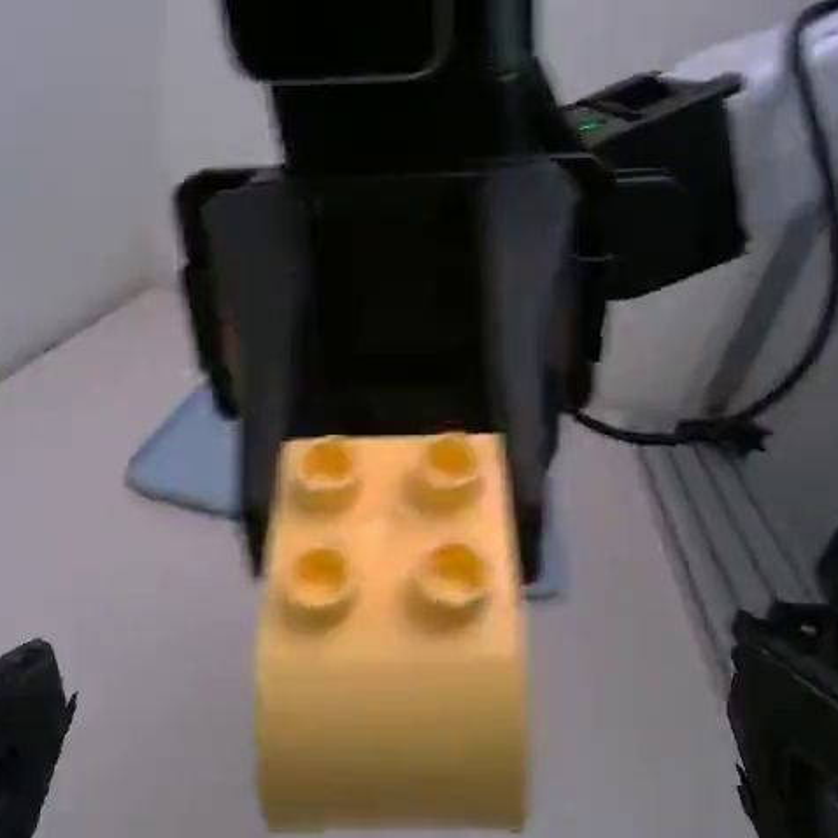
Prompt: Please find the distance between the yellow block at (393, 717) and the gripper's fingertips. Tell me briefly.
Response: The gap from the gripper tips to the yellow block at (393, 717) is around 1.9 cm.

